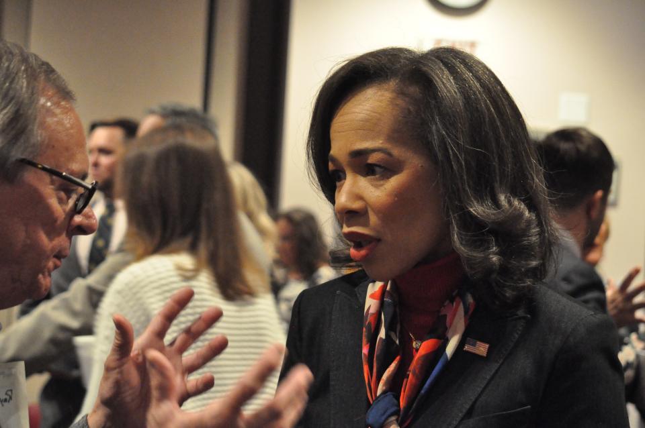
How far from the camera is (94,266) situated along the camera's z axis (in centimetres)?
304

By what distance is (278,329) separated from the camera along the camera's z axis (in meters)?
2.53

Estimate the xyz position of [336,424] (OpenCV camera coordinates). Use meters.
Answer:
(0.03, 0.40, 1.42)

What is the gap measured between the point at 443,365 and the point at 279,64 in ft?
13.6

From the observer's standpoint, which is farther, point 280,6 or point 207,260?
point 280,6

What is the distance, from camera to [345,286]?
1617 millimetres

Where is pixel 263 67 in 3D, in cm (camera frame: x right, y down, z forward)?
(-42, -104, 529)

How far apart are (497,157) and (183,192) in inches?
50.8

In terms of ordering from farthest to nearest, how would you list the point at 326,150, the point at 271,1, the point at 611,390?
the point at 271,1
the point at 326,150
the point at 611,390

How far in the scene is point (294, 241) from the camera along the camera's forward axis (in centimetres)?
499

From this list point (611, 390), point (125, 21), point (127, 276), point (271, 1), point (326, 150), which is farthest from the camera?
point (271, 1)

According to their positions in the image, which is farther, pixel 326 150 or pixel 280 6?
pixel 280 6

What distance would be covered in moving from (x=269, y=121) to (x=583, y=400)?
4187 mm

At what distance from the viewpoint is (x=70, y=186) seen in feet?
4.78

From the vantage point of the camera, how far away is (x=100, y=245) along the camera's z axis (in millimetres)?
3080

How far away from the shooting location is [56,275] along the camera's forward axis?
3018 millimetres

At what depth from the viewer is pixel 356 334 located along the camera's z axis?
153cm

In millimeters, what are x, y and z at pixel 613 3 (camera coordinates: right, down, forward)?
(1687, -1223, 4328)

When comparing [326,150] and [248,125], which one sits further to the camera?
[248,125]

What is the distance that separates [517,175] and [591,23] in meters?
3.44

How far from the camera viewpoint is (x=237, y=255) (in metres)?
2.46

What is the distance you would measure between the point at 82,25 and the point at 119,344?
272 cm

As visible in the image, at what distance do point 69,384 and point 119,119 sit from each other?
1592 mm
